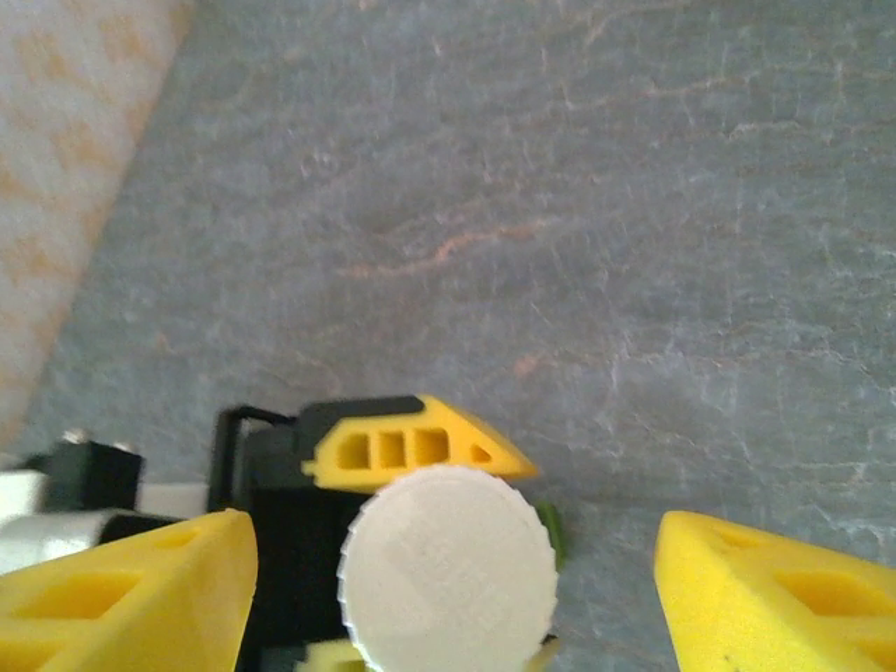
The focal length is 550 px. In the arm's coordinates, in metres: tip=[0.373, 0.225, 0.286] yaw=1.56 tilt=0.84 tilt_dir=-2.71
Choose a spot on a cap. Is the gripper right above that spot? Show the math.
Cap: pixel (448, 567)
Spot straight below the gripper: (483, 532)
Gap right in the image ≈ -0.006 m
Gap up in the image ≈ -0.007 m
Image right, in the arm's axes = (cos(yaw), sin(yaw)) = (cos(1.56), sin(1.56)) = (0.011, 1.000)
Image up, in the arm's axes = (-sin(yaw), cos(yaw)) = (-1.000, 0.011)
Move = gap right × image right + gap up × image up = -0.006 × (0.011, 1.000) + (-0.007) × (-1.000, 0.011) = (0.007, -0.006) m
Goal = tip + move = (0.373, 0.225) + (0.007, -0.006) = (0.380, 0.219) m
Length of the move = √(0.007² + (-0.006)²) = 0.009 m
Lined up (within 0.02 m)? 0.009 < 0.02, so yes
